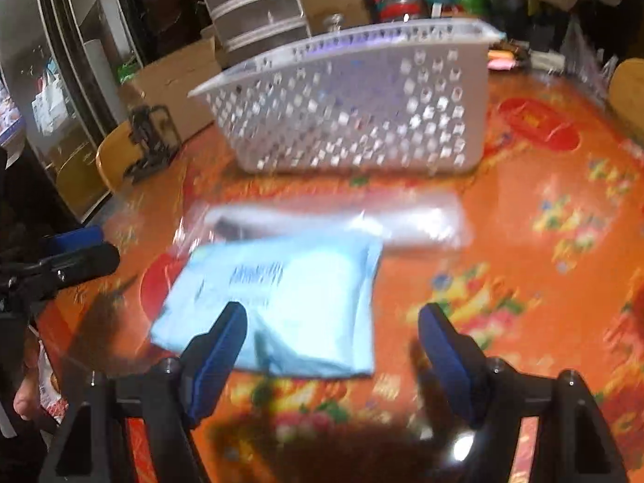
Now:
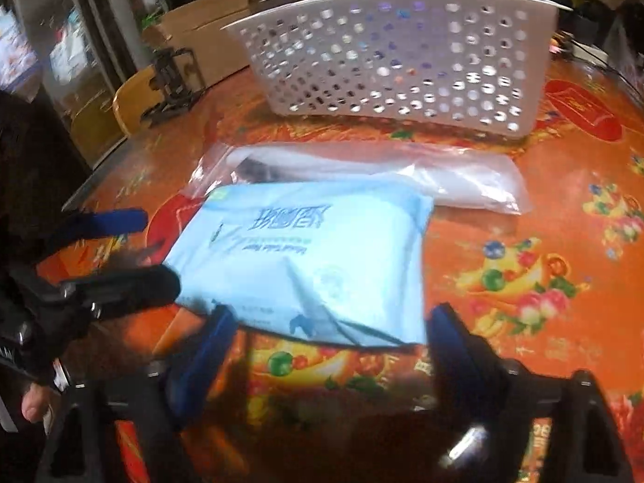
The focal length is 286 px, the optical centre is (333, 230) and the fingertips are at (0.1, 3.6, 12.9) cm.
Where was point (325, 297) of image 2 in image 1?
[289, 339]
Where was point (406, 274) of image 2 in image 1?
[355, 314]
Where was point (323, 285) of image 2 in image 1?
[287, 330]
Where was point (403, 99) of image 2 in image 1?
[356, 149]
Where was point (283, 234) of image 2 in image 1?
[253, 289]
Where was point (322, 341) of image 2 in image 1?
[292, 375]
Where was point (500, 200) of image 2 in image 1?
[442, 237]
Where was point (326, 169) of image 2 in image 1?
[289, 225]
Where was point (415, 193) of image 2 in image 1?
[363, 242]
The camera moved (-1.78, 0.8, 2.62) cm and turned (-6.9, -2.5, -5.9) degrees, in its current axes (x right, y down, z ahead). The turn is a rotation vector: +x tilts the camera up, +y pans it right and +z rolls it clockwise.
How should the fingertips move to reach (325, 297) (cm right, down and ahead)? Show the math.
Match in image 1: (289, 339)
Lens distortion: too large to triangulate
Depth by eye ≈ 11.1 cm
Right of the camera = (x - centre x) · depth / focal length = (325 - 333) · 11.1 / 286 = -0.3 cm
Down from the camera = (y - centre y) · depth / focal length = (297 - 230) · 11.1 / 286 = 2.6 cm
Offset = (right, down, depth) - fingertips = (-0.3, 2.6, 11.1) - (0.1, 3.6, 12.9) = (-0.4, -1.0, -1.8) cm
Between the fingers? maybe
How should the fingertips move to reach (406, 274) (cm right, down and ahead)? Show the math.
Match in image 1: (355, 314)
Lens distortion: small
Corrected for the turn = (355, 314) rotated by (6.9, 2.5, 5.9) degrees = (360, 280)
Parallax in x = 360 - 406 = -46 px
Pixels from centre = 360 - 333 = 27 px
Depth = (focal length · move right - pixels from centre · move ahead) / parallax = (286 · (-1.78) - 27 · 2.62) / (-46) = (-509.08 - 70.74) / (-46) = -579.82 / (-46) = 12.6 cm
Right of the camera = (x - centre x) · depth / focal length = (406 - 333) · 12.6 / 286 = 3.2 cm
Down from the camera = (y - centre y) · depth / focal length = (274 - 230) · 12.6 / 286 = 1.9 cm
Offset = (right, down, depth) - fingertips = (3.2, 1.9, 12.6) - (0.1, 3.6, 12.9) = (3.1, -1.7, -0.3) cm
Between the fingers? maybe
